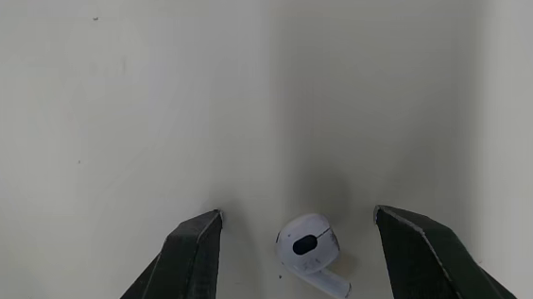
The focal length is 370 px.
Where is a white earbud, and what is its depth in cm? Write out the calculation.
Pixel: (308, 244)
Endpoints: (294, 219), (332, 295)
Apparent span = sqrt((332 - 294)^2 + (295 - 219)^2) = 85 px
Actual span ≈ 2.4 cm
Distance = focal length * actual span / apparent span = 370 * 2.4 / 85 = 10.4 cm
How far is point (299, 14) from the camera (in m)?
0.09
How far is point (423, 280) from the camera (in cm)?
7.4
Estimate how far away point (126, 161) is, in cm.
9.6
